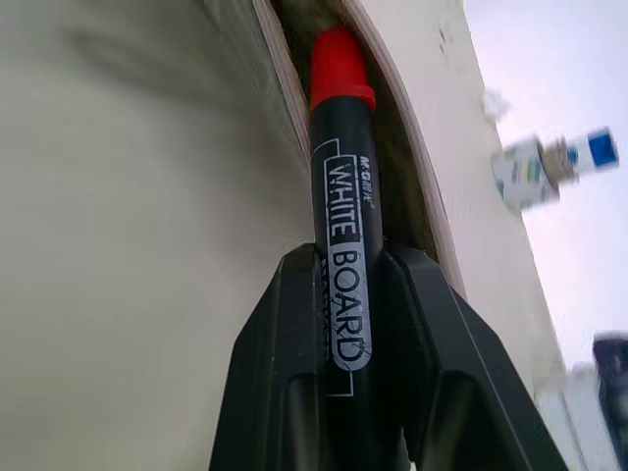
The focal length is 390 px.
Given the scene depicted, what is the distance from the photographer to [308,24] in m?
0.106

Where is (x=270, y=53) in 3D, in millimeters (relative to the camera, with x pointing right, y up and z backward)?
(-12, 53, -113)

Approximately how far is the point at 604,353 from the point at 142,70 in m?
0.495

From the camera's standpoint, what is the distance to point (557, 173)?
0.492 meters

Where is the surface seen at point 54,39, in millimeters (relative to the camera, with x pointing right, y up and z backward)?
(-87, 66, -130)

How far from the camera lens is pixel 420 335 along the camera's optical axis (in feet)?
0.202

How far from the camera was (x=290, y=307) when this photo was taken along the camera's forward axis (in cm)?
6.6

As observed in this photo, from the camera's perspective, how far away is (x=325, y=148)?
3.67 inches

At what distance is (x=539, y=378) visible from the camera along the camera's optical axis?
0.434 meters

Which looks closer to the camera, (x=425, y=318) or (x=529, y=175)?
(x=425, y=318)

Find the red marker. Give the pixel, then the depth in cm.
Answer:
(341, 196), 8.8 cm

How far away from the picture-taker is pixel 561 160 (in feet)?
1.600

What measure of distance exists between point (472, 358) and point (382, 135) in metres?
0.064

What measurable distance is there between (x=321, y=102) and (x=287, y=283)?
1.97 inches

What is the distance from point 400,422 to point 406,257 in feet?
0.105

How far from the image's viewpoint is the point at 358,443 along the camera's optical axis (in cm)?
6.9

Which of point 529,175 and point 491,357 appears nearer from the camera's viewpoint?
point 491,357

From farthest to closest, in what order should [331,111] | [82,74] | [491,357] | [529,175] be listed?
[529,175] → [82,74] → [331,111] → [491,357]
